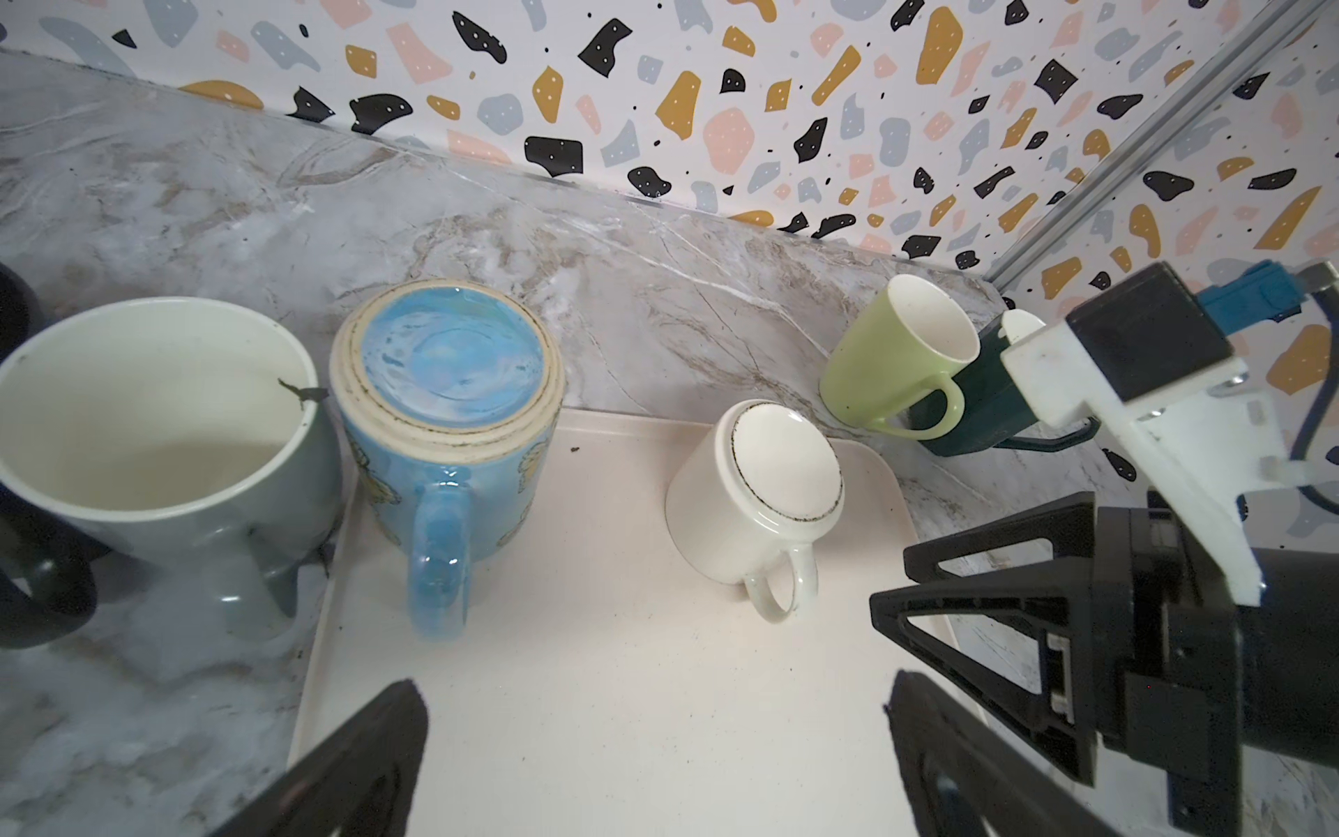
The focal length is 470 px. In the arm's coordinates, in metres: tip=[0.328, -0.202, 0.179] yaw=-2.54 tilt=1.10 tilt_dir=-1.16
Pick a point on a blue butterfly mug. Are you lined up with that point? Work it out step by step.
Blue butterfly mug: at (448, 379)
Where the gripper would land, going straight down: (541, 747)
Error right in the picture ≈ -0.065 m
Error up in the picture ≈ 0.102 m
Picture right, in the arm's axes = (cos(yaw), sin(yaw)) = (cos(-2.54), sin(-2.54)) = (-0.824, -0.566)
Picture up, in the arm's axes = (-sin(yaw), cos(yaw)) = (0.566, -0.824)
Move = error right × picture right + error up × picture up = -0.065 × (-0.824, -0.566) + 0.102 × (0.566, -0.824) = (0.111, -0.047) m
New position = tip + move = (0.328, -0.202) + (0.111, -0.047) = (0.439, -0.249) m
Length of the move = √(0.111² + (-0.047)²) = 0.121 m
Lined up (within 0.02 m)? 0.121 ≥ 0.02, so no
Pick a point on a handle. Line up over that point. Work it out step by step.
Handle: at (439, 556)
Where the gripper would land, going straight down: (541, 747)
Error right in the picture ≈ -0.056 m
Error up in the picture ≈ 0.048 m
Picture right, in the arm's axes = (cos(yaw), sin(yaw)) = (cos(-2.54), sin(-2.54)) = (-0.824, -0.566)
Picture up, in the arm's axes = (-sin(yaw), cos(yaw)) = (0.566, -0.824)
Move = error right × picture right + error up × picture up = -0.056 × (-0.824, -0.566) + 0.048 × (0.566, -0.824) = (0.073, -0.008) m
New position = tip + move = (0.328, -0.202) + (0.073, -0.008) = (0.401, -0.210) m
Length of the move = √(0.073² + (-0.008)²) = 0.073 m
Lined up before the move (within 0.02 m)? 0.073 ≥ 0.02, so no
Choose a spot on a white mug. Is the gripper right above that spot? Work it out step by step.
White mug: at (164, 443)
Where the gripper would land, going straight down: (541, 747)
Error right in the picture ≈ -0.174 m
Error up in the picture ≈ 0.096 m
Picture right, in the arm's axes = (cos(yaw), sin(yaw)) = (cos(-2.54), sin(-2.54)) = (-0.824, -0.566)
Picture up, in the arm's axes = (-sin(yaw), cos(yaw)) = (0.566, -0.824)
Move = error right × picture right + error up × picture up = -0.174 × (-0.824, -0.566) + 0.096 × (0.566, -0.824) = (0.198, 0.019) m
New position = tip + move = (0.328, -0.202) + (0.198, 0.019) = (0.526, -0.183) m
Length of the move = √(0.198² + 0.019²) = 0.199 m
Lined up (within 0.02 m)? 0.199 ≥ 0.02, so no
